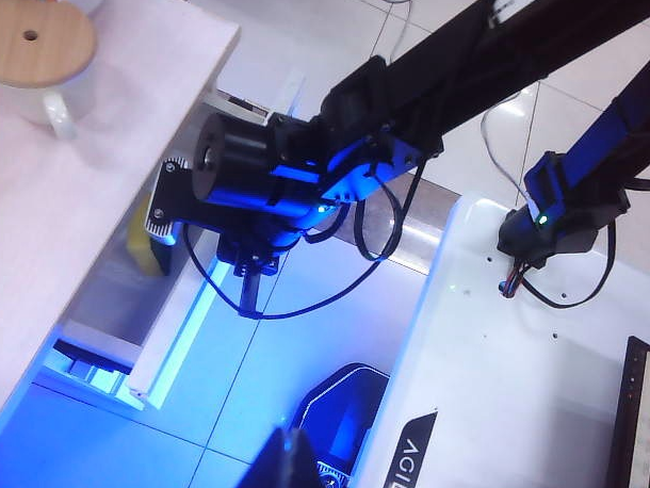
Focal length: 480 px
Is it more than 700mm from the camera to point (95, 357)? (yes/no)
No.

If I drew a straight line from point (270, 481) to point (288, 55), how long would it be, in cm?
162.0cm or so.

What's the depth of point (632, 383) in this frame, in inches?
Approximately 17.0in.

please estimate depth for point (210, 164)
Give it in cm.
The camera is 32.2cm from point (210, 164).

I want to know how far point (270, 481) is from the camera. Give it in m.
It's roughly 0.080m from the lens.

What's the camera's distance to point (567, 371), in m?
0.503m, roughly.

